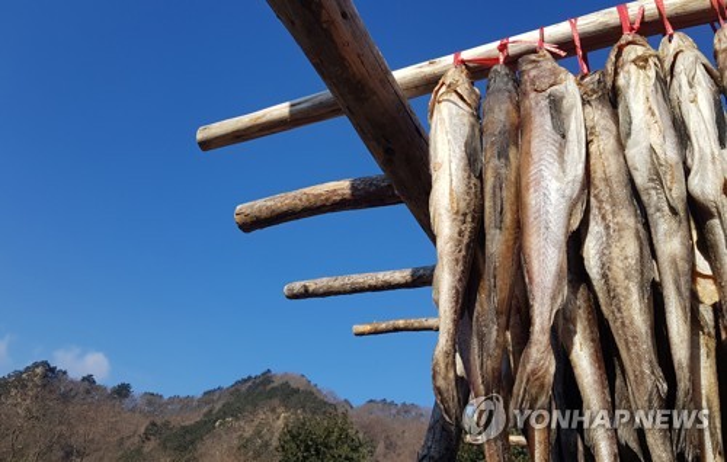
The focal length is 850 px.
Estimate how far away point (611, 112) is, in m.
1.121
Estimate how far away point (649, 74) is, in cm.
111.3
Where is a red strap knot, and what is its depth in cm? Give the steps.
Location: (577, 47)
Edge pixels: (573, 18), (586, 74)
Size in the image = sqrt((586 - 573)^2 + (74 - 18)^2) = 57 px
Actual size: about 8.9 cm
Depth = focal length * actual size / size in the image = 850 * 8.9 / 57 = 132.7 cm
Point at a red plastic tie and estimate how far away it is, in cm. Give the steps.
Location: (543, 44)
Edge pixels: (508, 41), (566, 53)
Size in the image = sqrt((566 - 508)^2 + (53 - 41)^2) = 59 px
Actual size: about 9.0 cm
Depth = focal length * actual size / size in the image = 850 * 9.0 / 59 = 129.7 cm
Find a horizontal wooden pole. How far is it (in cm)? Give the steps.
Location: (316, 202)
Edge pixels: (234, 218), (393, 186)
Size in the image = sqrt((393 - 234)^2 + (218 - 186)^2) = 162 px
Actual size: about 33.6 cm
Depth = focal length * actual size / size in the image = 850 * 33.6 / 162 = 176.3 cm
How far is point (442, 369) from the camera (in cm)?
94.0
